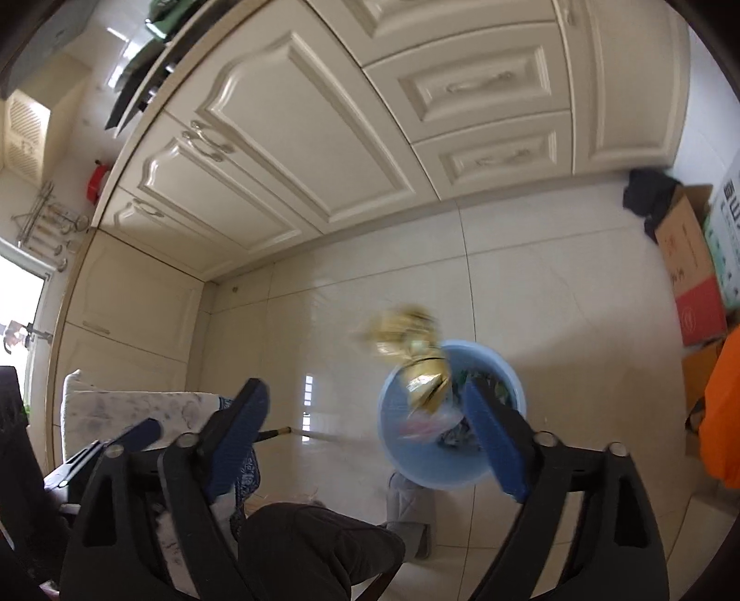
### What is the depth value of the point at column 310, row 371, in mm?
873 mm

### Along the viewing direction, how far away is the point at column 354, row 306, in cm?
87.0 cm

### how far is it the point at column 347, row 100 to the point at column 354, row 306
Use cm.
58.0 cm

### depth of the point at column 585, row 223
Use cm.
58.1 cm

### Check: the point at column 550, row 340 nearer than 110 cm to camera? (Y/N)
Y

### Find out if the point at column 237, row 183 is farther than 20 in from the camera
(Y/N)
Y

